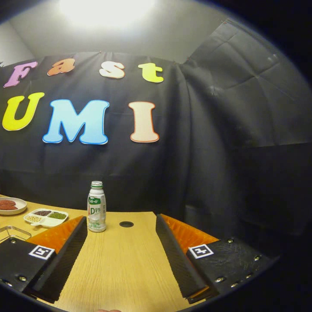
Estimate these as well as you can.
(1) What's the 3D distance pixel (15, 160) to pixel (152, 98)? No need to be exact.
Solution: Around 93 cm
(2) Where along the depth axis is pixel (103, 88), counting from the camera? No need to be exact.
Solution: Around 74 cm
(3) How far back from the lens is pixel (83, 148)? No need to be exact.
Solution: Around 64 cm
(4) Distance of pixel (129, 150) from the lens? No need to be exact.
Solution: Around 73 cm
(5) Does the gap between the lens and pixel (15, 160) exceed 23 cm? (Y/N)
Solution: Y
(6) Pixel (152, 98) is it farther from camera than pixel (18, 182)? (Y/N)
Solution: Y
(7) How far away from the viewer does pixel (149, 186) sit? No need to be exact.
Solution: Around 74 cm
